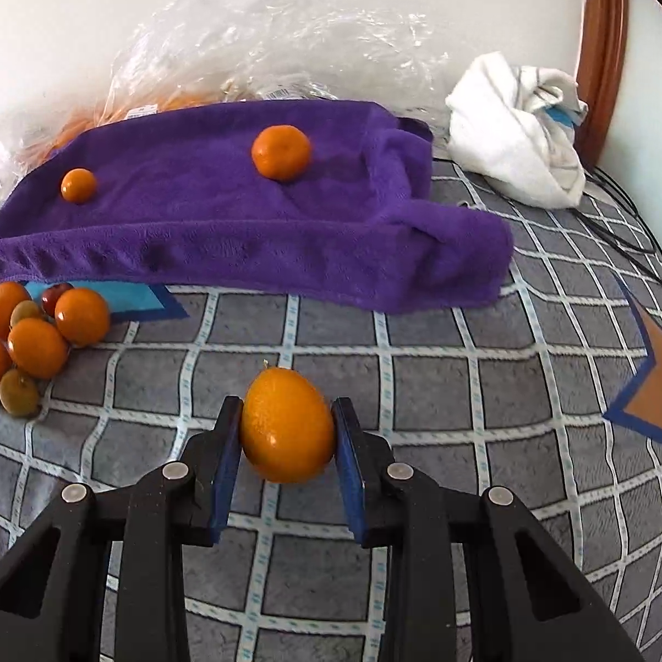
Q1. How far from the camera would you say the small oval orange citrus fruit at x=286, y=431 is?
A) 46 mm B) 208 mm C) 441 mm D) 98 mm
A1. D

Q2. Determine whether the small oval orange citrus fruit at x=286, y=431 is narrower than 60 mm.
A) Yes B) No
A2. A

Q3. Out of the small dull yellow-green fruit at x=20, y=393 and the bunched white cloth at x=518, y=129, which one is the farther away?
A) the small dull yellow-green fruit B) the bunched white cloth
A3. B

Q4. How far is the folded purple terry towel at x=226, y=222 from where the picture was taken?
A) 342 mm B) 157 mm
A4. B

